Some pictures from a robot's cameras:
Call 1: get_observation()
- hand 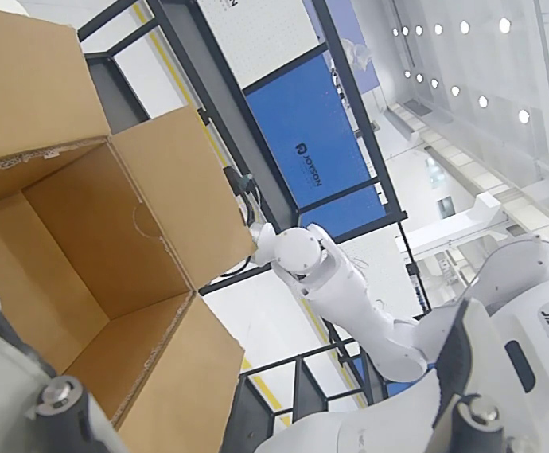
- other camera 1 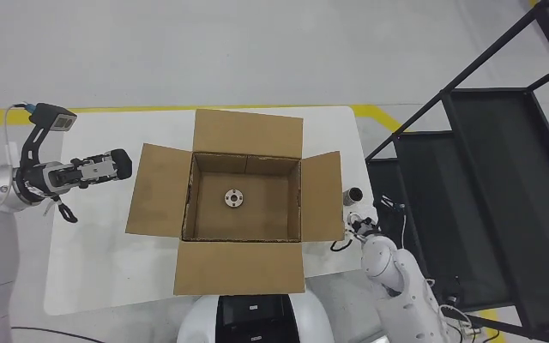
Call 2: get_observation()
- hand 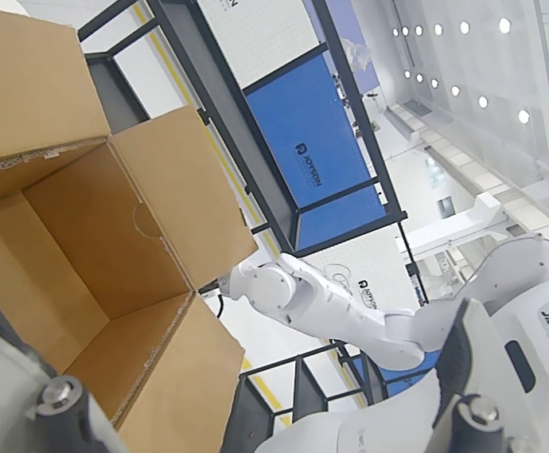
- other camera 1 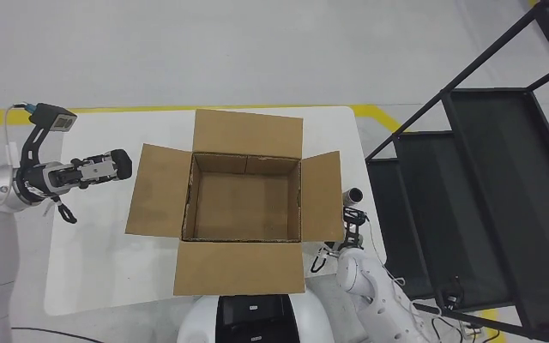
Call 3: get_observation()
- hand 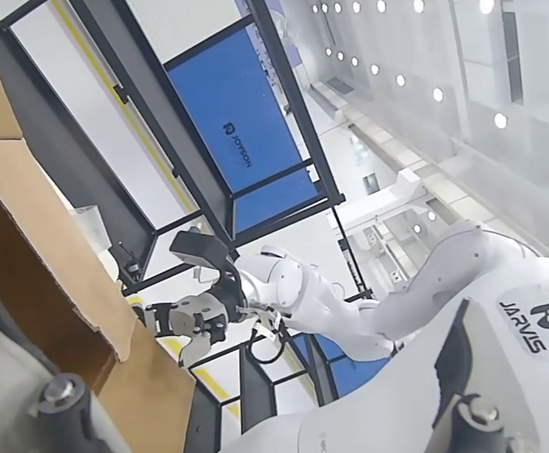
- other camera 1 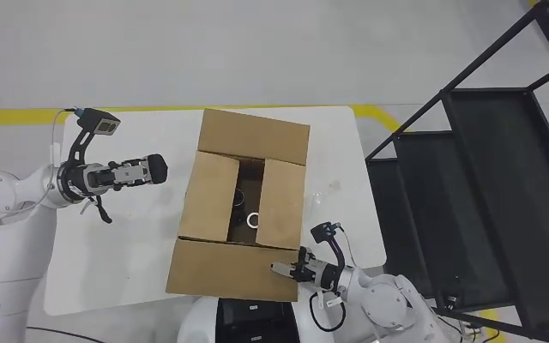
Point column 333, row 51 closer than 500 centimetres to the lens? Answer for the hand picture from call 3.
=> no
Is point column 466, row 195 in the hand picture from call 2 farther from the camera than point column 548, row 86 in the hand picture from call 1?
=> yes
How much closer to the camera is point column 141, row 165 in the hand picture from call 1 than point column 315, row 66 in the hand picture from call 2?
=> 247 centimetres
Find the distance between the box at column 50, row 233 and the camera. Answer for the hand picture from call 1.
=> 53 centimetres
